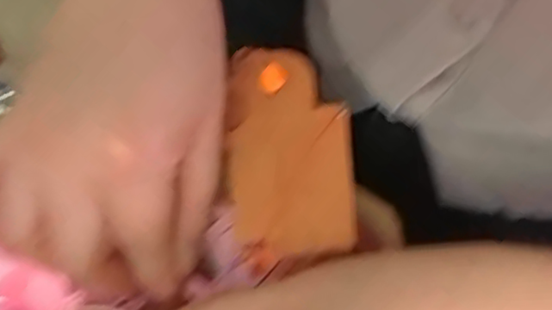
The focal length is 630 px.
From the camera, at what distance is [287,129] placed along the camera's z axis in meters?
0.24

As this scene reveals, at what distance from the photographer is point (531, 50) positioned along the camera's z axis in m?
0.24

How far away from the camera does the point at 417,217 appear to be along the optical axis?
356 millimetres

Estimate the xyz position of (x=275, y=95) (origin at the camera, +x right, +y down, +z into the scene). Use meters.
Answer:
(-0.001, -0.022, 0.251)

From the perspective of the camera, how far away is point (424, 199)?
1.166 feet

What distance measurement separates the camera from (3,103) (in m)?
0.33

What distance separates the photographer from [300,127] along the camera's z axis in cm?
24.0

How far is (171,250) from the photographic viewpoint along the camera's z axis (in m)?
0.22

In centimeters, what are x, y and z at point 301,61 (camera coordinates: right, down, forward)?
(1.0, -3.7, 26.1)

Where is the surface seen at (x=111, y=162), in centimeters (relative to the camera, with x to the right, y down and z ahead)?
(-5.0, 0.3, 18.9)

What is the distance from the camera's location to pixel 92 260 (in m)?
0.21

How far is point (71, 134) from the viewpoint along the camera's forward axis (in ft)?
0.63
